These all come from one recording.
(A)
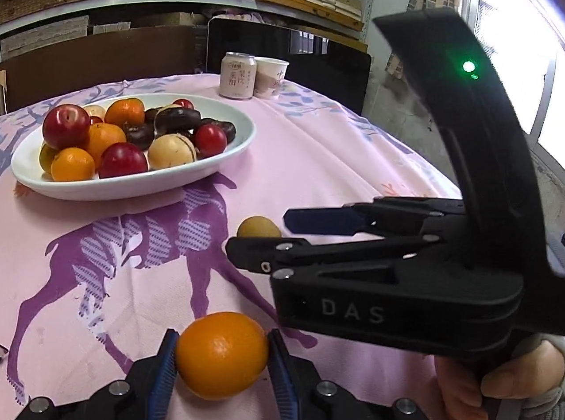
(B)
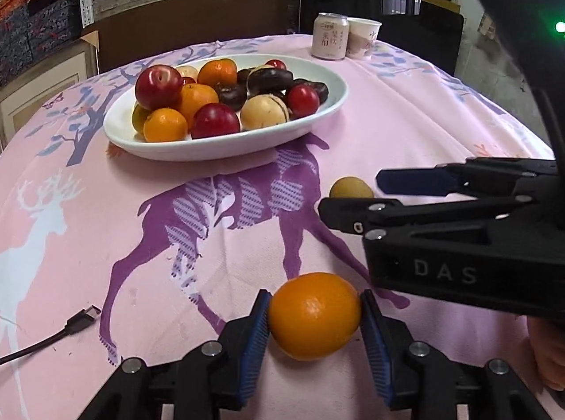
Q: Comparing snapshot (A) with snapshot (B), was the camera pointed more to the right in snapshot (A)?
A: Yes
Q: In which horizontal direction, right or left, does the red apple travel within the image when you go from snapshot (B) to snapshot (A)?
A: Left
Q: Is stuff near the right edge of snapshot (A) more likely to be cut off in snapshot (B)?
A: Yes
